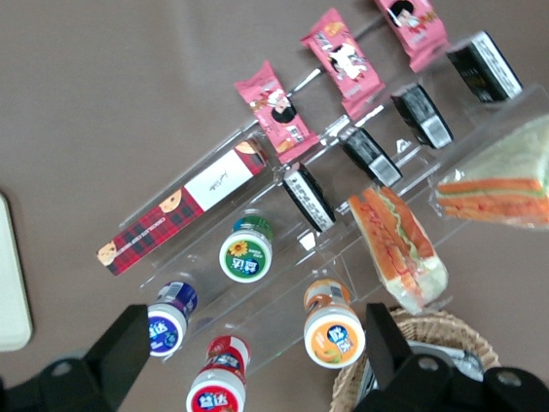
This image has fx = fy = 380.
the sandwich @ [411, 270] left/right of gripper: right
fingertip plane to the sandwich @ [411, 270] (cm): 15
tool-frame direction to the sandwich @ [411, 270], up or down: down
